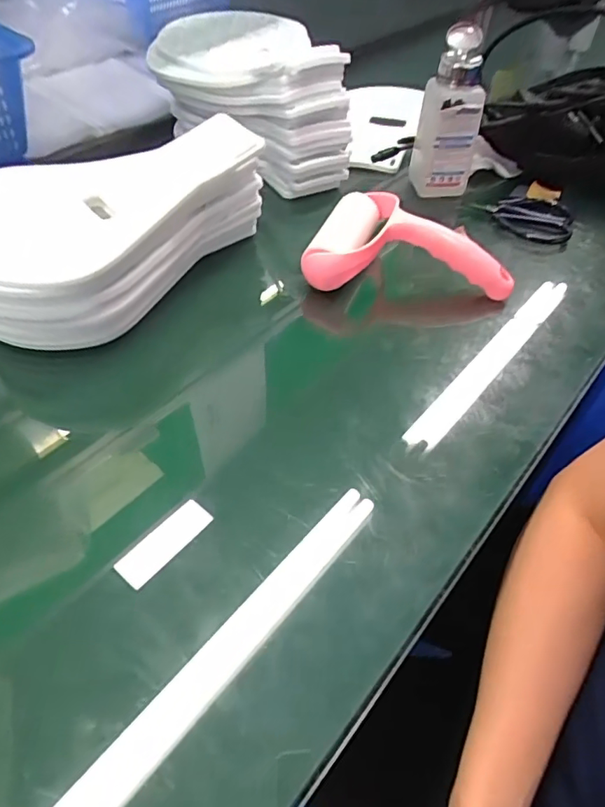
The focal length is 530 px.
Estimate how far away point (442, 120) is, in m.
0.505
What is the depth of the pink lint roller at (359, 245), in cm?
46.8
